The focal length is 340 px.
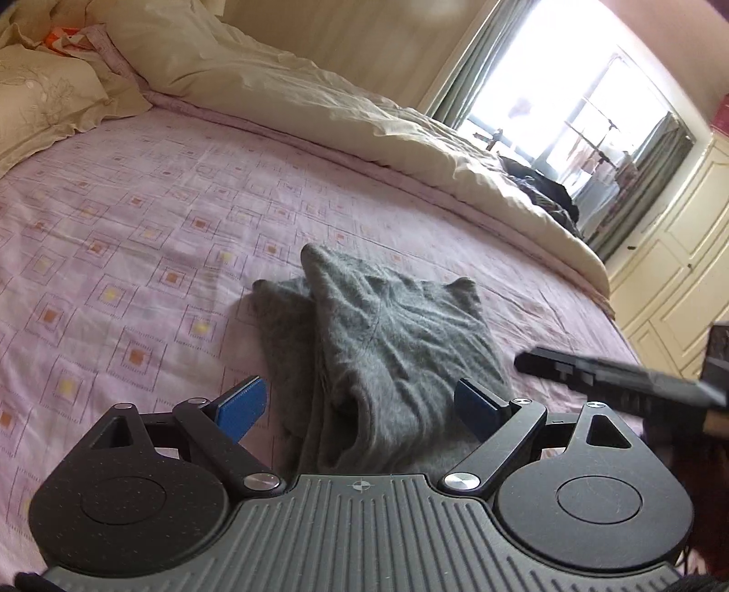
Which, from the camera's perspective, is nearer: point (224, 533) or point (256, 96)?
point (224, 533)

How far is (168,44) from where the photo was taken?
0.420 meters

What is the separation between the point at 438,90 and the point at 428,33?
37.6 centimetres

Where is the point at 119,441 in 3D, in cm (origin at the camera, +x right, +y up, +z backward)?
(-7.0, -4.0, -7.4)

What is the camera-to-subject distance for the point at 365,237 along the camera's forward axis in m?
0.440

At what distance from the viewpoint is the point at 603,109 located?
71.39 inches

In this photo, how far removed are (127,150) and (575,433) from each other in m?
0.514

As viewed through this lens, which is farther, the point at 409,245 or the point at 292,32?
the point at 292,32

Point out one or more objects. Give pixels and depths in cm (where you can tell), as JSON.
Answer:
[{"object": "window", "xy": [570, 105]}, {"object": "grey knitted garment", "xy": [392, 346], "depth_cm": 23.4}, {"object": "pink patterned sheet", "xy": [137, 255], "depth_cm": 24.1}]

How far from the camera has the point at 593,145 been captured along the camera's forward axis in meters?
1.785

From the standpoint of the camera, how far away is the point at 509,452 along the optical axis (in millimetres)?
69

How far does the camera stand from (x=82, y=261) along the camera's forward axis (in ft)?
0.679

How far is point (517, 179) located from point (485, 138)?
114.6 centimetres

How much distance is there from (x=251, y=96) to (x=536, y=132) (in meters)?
2.429

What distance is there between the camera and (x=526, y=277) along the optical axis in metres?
0.653

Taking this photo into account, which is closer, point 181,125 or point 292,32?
point 181,125

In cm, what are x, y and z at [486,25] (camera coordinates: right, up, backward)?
(85.5, 188.4, -159.5)

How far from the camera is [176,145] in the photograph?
1.313ft
